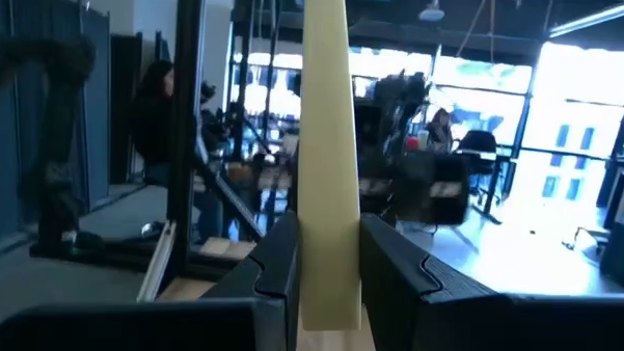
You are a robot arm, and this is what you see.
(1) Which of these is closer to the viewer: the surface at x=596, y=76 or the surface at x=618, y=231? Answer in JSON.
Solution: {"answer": "surface at x=618, y=231"}
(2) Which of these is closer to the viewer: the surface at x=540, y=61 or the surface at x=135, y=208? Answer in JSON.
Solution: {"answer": "surface at x=135, y=208"}
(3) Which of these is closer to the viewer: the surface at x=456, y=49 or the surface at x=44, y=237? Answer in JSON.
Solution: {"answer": "surface at x=44, y=237"}
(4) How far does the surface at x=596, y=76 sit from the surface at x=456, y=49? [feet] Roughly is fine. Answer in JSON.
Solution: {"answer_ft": 5}
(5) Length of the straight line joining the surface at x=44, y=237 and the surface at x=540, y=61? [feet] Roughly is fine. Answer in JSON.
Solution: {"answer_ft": 16}
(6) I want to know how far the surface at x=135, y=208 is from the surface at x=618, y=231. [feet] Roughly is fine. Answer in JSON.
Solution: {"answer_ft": 14}
